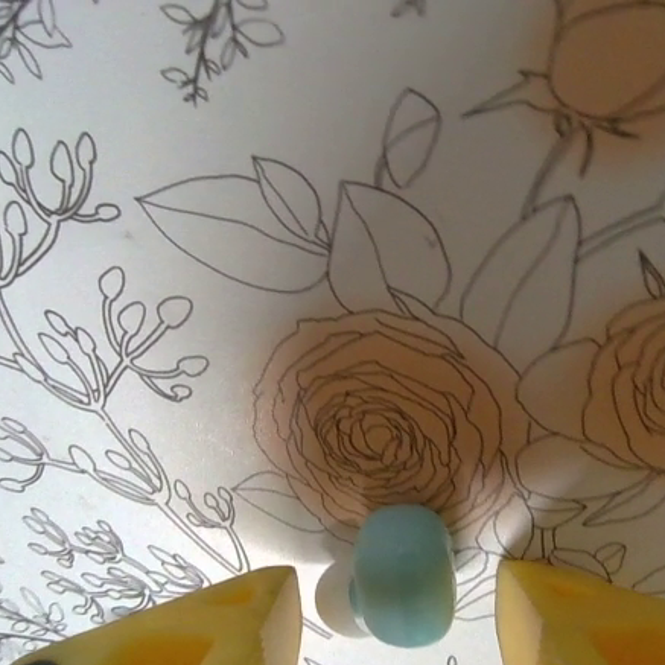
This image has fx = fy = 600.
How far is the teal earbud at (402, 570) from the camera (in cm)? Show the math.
True size ≈ 2.1 cm
Edge pixels: (402, 504), (402, 647)
Size in the image = 647 − 504 = 143 px
Depth = focal length × true size / size in the image = 600 × 2.1 / 143 = 8.8 cm
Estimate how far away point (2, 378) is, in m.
0.096
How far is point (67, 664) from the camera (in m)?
0.063
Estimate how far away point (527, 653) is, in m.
0.079
